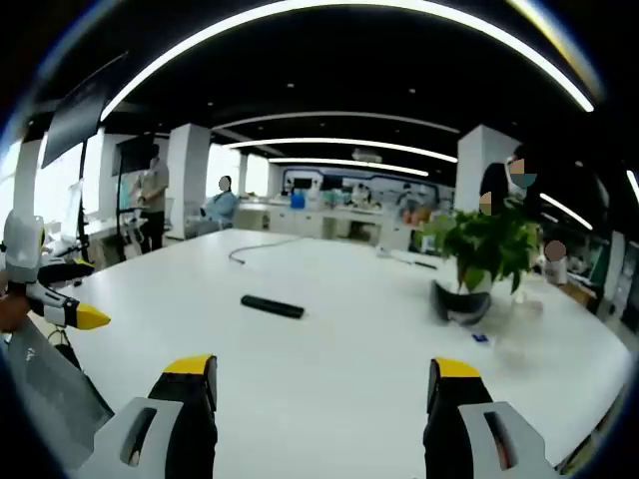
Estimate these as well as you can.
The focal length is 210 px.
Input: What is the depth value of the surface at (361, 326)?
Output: Close to 16.5 inches.
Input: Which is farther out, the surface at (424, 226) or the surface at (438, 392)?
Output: The surface at (424, 226) is further.
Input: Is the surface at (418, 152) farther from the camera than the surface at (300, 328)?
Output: yes
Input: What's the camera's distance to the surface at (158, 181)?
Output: It's about 74.8 inches away.
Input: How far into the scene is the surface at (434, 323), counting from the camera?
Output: About 17.1 inches from the camera.
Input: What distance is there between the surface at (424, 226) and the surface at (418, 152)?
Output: About 177.3 inches.
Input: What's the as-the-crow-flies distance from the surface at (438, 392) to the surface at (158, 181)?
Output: approx 115.1 inches
